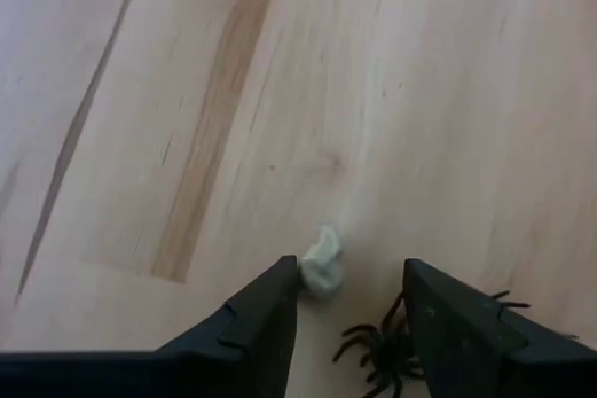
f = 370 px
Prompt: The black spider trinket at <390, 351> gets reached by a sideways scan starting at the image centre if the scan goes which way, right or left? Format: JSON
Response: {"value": "right"}

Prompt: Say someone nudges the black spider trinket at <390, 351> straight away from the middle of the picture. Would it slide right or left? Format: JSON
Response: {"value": "right"}

